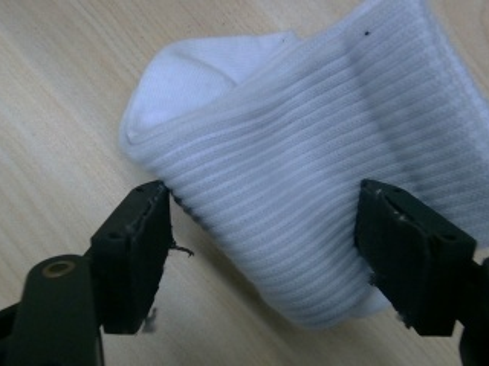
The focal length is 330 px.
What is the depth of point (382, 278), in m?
0.081
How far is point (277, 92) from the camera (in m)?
0.096
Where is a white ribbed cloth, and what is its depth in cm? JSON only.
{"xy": [269, 118], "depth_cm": 9.6}
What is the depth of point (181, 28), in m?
0.126
